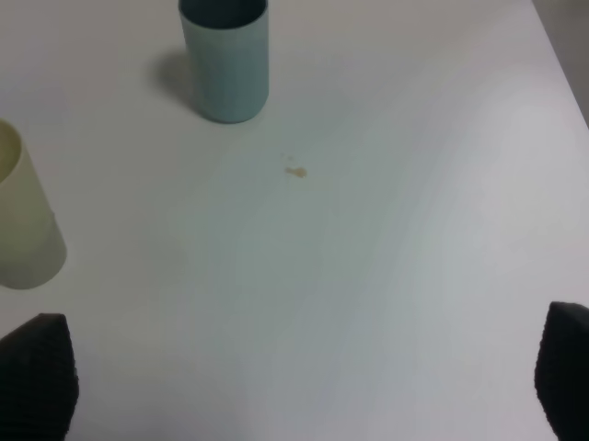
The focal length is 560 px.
> relative position of the cup seen at (225, 31) wrt fingertips in gripper coords
A. left by 1.7 in, down by 1.7 in, forward by 13.2 in
B. left by 1.7 in, up by 1.7 in, forward by 13.2 in
C. right by 1.7 in, down by 1.7 in, forward by 13.2 in
D. right by 1.7 in, up by 1.7 in, forward by 13.2 in
B
